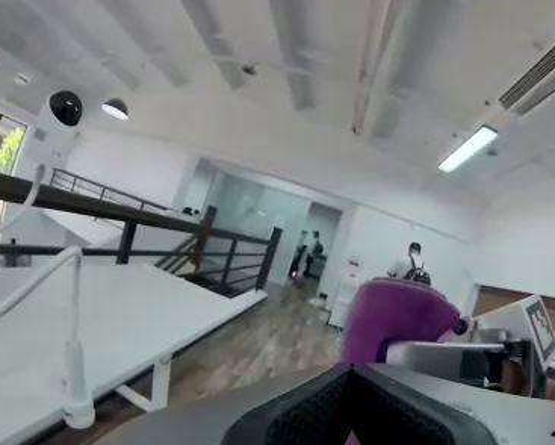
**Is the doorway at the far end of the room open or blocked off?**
Open

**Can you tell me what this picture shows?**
A tilted view of a bright indoor workspace with white walls, a dark railing, a white tabletop, a purple padded object near the camera and people in the background.

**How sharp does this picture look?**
It is rather soft and blurry, with little fine detail in the background.

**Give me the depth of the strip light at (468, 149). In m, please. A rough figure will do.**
The depth is 2.4 metres.

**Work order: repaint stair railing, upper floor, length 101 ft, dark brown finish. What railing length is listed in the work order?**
101 ft

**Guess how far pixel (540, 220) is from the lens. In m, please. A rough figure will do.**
2.1 metres or so.

